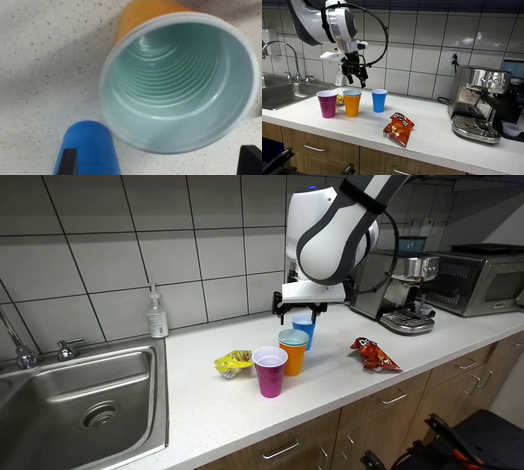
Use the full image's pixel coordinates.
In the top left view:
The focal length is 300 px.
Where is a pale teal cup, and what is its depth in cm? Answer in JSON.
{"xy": [172, 83], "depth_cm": 23.9}
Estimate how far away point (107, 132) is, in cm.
32.8
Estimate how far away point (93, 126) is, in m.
0.322
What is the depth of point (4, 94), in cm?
31.3
